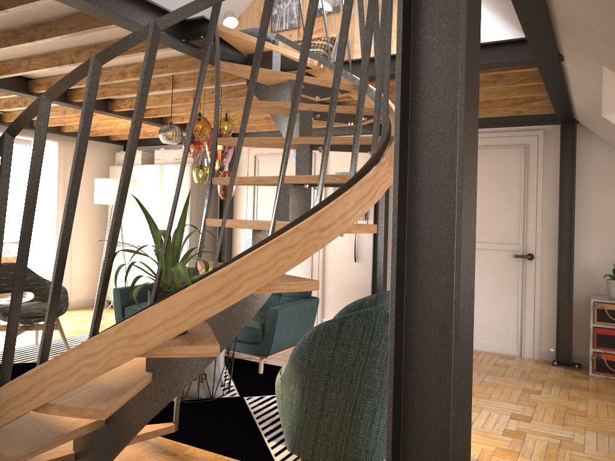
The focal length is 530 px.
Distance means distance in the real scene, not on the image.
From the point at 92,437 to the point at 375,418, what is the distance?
54.1 inches

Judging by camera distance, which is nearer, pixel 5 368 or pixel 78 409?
pixel 78 409

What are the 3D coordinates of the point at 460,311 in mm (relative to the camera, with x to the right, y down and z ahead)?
(286, 194, 995)

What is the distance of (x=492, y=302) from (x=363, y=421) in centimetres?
326

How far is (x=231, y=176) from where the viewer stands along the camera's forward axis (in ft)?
6.68

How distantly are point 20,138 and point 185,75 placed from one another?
364 cm

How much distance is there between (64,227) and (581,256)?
4818mm

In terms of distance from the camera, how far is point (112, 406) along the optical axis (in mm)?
1963

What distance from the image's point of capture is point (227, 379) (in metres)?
4.40

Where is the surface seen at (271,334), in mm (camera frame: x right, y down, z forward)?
(-305, 1065, 4467)

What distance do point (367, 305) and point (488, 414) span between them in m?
1.25

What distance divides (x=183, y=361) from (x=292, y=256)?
0.77m

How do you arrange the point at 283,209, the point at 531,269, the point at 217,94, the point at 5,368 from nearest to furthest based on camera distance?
the point at 5,368, the point at 283,209, the point at 217,94, the point at 531,269

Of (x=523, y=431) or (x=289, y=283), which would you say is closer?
(x=289, y=283)

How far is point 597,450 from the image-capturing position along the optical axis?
10.5 feet

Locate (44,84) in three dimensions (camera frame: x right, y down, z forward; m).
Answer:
(-2.25, -1.05, 4.56)

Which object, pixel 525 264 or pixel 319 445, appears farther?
pixel 525 264

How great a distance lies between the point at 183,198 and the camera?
6.89 m

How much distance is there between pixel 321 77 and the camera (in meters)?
3.88

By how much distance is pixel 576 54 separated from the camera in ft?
9.62

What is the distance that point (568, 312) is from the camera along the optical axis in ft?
16.9

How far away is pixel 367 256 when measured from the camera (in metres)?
6.26

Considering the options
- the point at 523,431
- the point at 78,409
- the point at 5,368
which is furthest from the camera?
the point at 523,431
